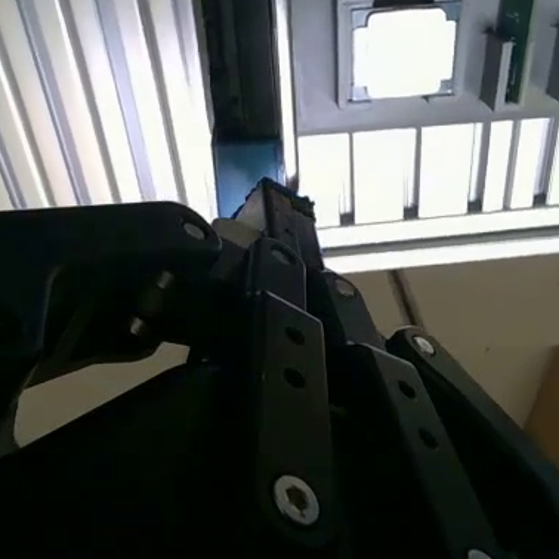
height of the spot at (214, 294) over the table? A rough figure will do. 232 mm
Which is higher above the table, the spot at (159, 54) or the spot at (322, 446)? The spot at (322, 446)
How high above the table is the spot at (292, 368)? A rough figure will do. 254 mm
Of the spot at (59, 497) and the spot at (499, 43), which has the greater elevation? The spot at (59, 497)
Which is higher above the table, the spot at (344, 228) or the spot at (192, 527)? The spot at (192, 527)
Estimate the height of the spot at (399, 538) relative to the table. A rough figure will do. 274 mm
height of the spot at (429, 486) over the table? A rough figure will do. 270 mm
